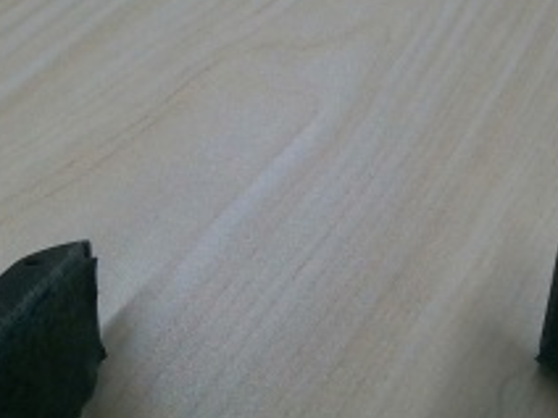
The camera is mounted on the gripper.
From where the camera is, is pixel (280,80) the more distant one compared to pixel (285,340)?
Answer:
yes
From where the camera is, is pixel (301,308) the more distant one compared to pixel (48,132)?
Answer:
no
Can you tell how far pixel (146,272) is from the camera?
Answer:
~10.9 centimeters
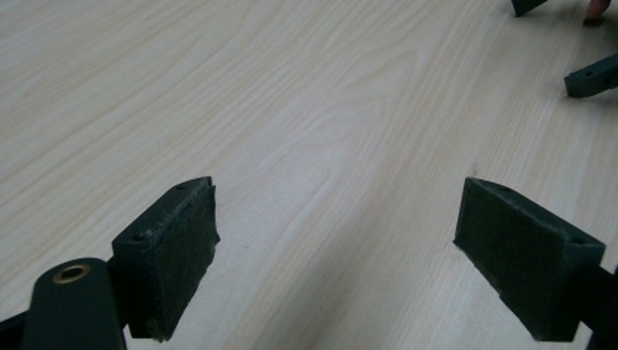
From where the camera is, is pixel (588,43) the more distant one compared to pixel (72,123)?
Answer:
yes
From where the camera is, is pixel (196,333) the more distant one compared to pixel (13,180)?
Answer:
no
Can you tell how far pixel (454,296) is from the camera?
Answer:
~15.0 centimeters
